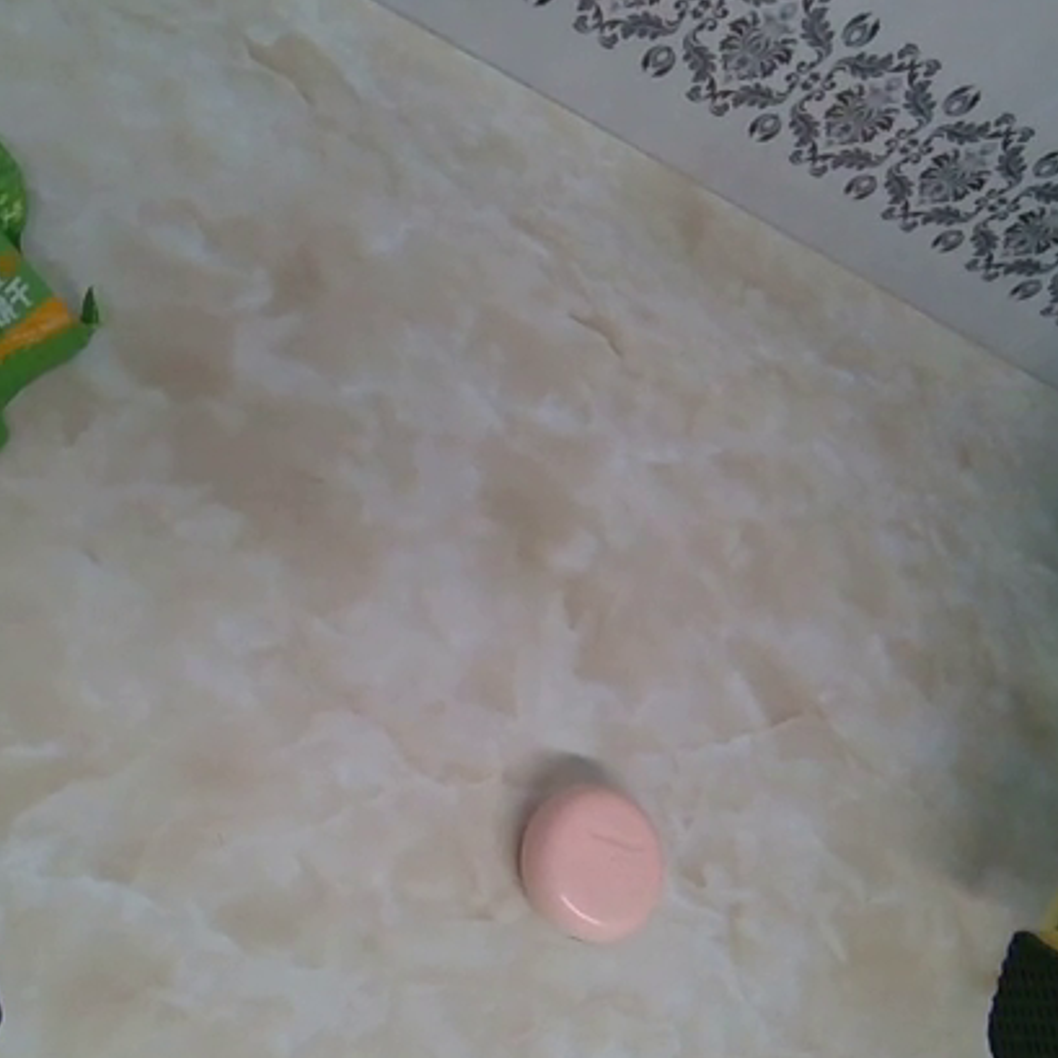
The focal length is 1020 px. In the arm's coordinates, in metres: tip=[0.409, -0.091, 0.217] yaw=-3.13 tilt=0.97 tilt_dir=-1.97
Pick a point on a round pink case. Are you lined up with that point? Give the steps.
Round pink case: at (593, 865)
Spot straight below the gripper: (83, 1014)
Offset right in the picture ≈ 0.141 m
Offset up in the picture ≈ 0.046 m
Picture right, in the arm's axes = (cos(yaw), sin(yaw)) = (cos(-3.13), sin(-3.13)) = (-1.000, -0.012)
Picture up, in the arm's axes = (-sin(yaw), cos(yaw)) = (0.012, -1.000)
Move = offset right × picture right + offset up × picture up = 0.141 × (-1.000, -0.012) + 0.046 × (0.012, -1.000) = (-0.140, -0.048) m
New position = tip + move = (0.409, -0.091) + (-0.140, -0.048) = (0.269, -0.139) m
Length of the move = √((-0.140)² + (-0.048)²) = 0.148 m
Lined up (within 0.02 m)? 0.148 ≥ 0.02, so no
